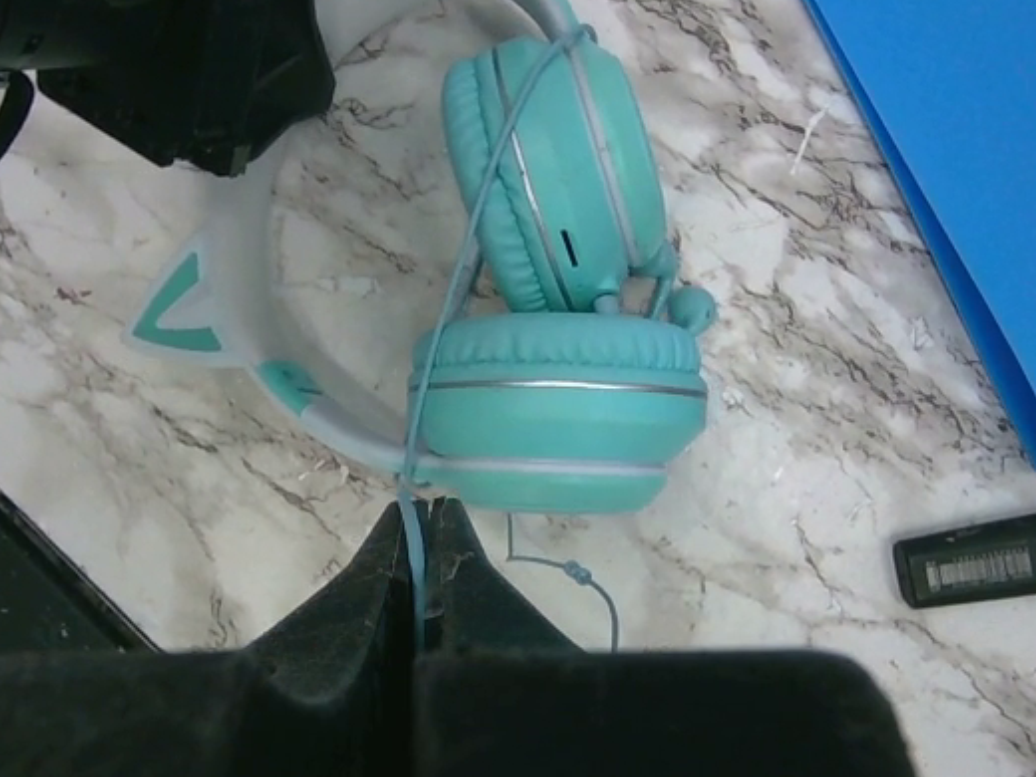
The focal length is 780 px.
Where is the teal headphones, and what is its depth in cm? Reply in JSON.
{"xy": [560, 403], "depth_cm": 20.2}
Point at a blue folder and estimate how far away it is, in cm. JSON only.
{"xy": [959, 30], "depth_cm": 26.5}
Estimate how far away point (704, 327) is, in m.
0.26
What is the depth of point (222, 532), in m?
0.30
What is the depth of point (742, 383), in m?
0.28
